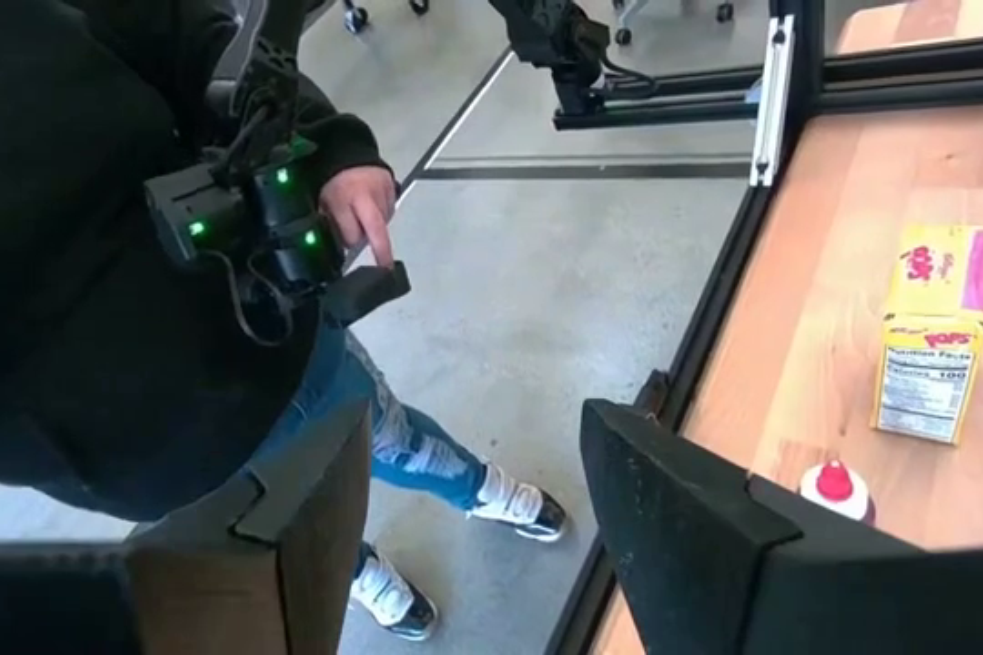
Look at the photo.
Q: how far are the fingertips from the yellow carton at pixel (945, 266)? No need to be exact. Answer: approx 0.33 metres
